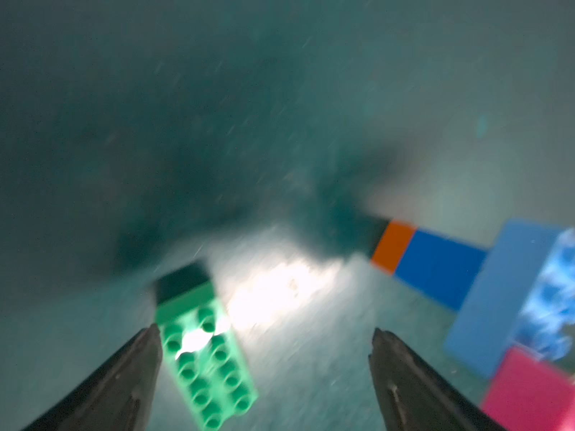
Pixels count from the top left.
[request] Can you estimate how long the blue block near 417,264 is? In metres, please. No need to be exact.
[reply] Roughly 0.03 m.
[request] Given the orange brick near 393,244 and the green brick near 214,380, return the one closer to the camera.
[reply] The green brick.
[request] How long is the orange brick near 393,244, as best you can tell? In metres, please. No need to be exact.
[reply] Roughly 0.03 m.
[request] If you stretched a string from the blue block near 417,264 straight to the orange brick near 393,244, how long would it be? In metres, please. No need to be exact.
[reply] Roughly 0.02 m.
